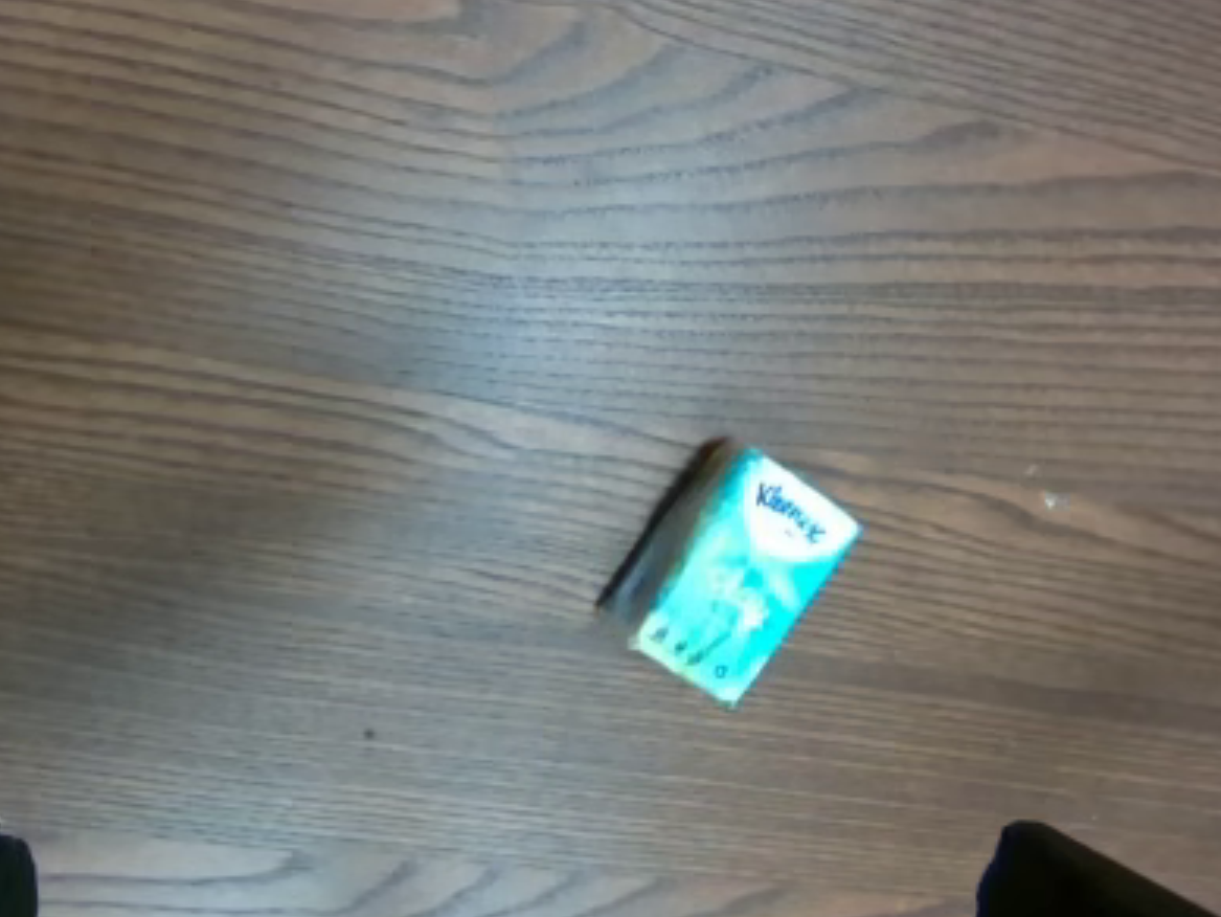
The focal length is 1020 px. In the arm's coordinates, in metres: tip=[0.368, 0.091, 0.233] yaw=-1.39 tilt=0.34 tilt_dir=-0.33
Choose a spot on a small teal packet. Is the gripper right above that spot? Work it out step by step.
Small teal packet: at (732, 563)
Going straight down, the gripper lands at: (367, 484)
Error right in the image: about 0.114 m
Error up in the image: about -0.022 m
Image right, in the arm's axes = (cos(yaw), sin(yaw)) = (cos(-1.39), sin(-1.39)) = (0.180, -0.984)
Image up, in the arm's axes = (-sin(yaw), cos(yaw)) = (0.984, 0.180)
Move = error right * image right + error up * image up = 0.114 * (0.180, -0.984) + (-0.022) * (0.984, 0.180) = (-0.001, -0.116) m
New position = tip + move = (0.368, 0.091) + (-0.001, -0.116) = (0.367, -0.025) m
Length of the move = sqrt((-0.001)^2 + (-0.116)^2) = 0.116 m
Lined up (within 0.02 m)? 0.116 >= 0.02, so no
